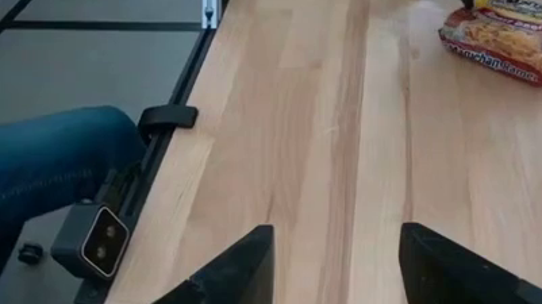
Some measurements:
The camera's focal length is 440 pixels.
Question: Work out how far the spot at pixel x=95, y=256 is from the camera's viewpoint. (in cm)
Answer: 31.9 cm

Question: Work out how far the spot at pixel x=445, y=61 is from the camera's viewpoint. (in cm)
Answer: 45.3 cm

Question: Work out how far the spot at pixel x=418, y=39 is from the camera's viewpoint. (in cm)
Answer: 48.2 cm

Question: Work out how far the spot at pixel x=325, y=206 is from the camera's viewpoint. (in cm)
Answer: 36.0 cm

